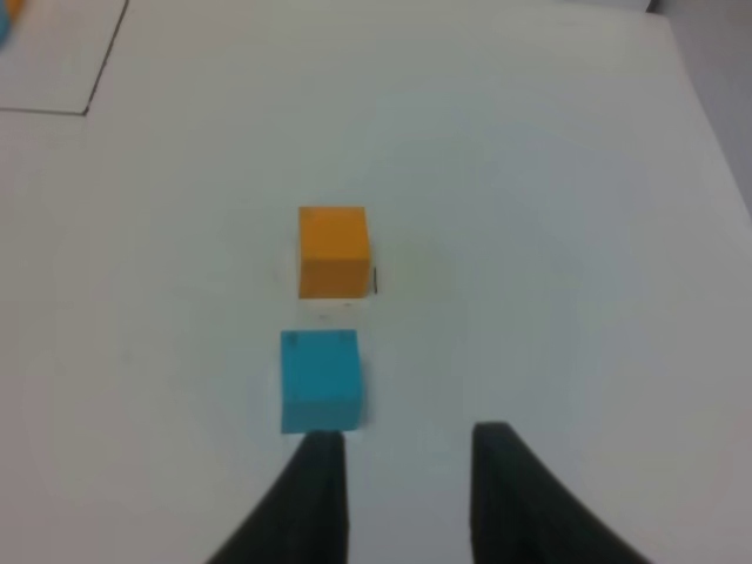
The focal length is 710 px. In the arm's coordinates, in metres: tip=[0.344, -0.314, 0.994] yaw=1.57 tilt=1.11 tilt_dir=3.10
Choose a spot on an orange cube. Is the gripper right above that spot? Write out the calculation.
Orange cube: pixel (333, 250)
Where the gripper would land: below the image
Offset right in the image: about -0.001 m
Offset up in the image: about 0.227 m
Image right, in the arm's axes = (cos(yaw), sin(yaw)) = (cos(1.57), sin(1.57)) = (0.001, 1.000)
Image up, in the arm's axes = (-sin(yaw), cos(yaw)) = (-1.000, 0.001)
Move = offset right * image right + offset up * image up = -0.001 * (0.001, 1.000) + 0.227 * (-1.000, 0.001) = (-0.227, -0.001) m
Target = tip + move = (0.344, -0.314) + (-0.227, -0.001) = (0.117, -0.315) m
Length of the move = sqrt((-0.227)^2 + (-0.001)^2) = 0.227 m
Lined up (within 0.02 m)? 0.227 >= 0.02, so no
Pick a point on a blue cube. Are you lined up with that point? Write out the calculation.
Blue cube: pixel (320, 380)
Where the gripper would land: below the image
Offset right in the image: about -0.005 m
Offset up in the image: about 0.144 m
Image right, in the arm's axes = (cos(yaw), sin(yaw)) = (cos(1.57), sin(1.57)) = (0.001, 1.000)
Image up, in the arm's axes = (-sin(yaw), cos(yaw)) = (-1.000, 0.001)
Move = offset right * image right + offset up * image up = -0.005 * (0.001, 1.000) + 0.144 * (-1.000, 0.001) = (-0.144, -0.005) m
Target = tip + move = (0.344, -0.314) + (-0.144, -0.005) = (0.200, -0.319) m
Length of the move = sqrt((-0.144)^2 + (-0.005)^2) = 0.144 m
Lined up (within 0.02 m)? 0.144 >= 0.02, so no
